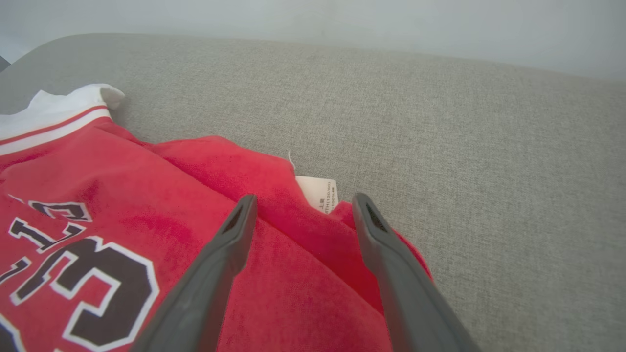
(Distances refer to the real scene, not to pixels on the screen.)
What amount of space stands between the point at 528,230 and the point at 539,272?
22 mm

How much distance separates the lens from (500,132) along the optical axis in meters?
0.167

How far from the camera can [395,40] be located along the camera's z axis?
0.341 metres

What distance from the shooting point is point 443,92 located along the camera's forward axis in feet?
0.637

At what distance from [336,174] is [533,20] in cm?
32.2

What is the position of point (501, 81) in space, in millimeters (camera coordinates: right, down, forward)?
(166, -81, 208)

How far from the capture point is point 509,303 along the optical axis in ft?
0.345

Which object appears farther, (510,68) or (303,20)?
(303,20)

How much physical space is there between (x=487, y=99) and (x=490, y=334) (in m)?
0.171

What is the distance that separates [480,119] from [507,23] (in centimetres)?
20.5

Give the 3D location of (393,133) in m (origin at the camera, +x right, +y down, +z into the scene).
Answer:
(0.055, -0.028, 0.164)

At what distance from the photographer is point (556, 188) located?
5.51 inches

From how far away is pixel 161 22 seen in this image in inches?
15.88

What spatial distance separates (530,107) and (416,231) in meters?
0.158

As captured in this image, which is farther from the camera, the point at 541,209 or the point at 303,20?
the point at 303,20

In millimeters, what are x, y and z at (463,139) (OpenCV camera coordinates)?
(101, -24, 162)

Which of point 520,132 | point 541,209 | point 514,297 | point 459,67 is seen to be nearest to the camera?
point 514,297

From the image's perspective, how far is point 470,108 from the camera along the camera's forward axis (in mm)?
182

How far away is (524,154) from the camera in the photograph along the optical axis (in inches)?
6.14

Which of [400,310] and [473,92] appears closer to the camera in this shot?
[400,310]

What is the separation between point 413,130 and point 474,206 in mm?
62

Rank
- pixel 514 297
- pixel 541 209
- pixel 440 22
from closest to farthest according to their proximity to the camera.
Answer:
1. pixel 514 297
2. pixel 541 209
3. pixel 440 22

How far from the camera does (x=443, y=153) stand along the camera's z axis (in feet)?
0.503
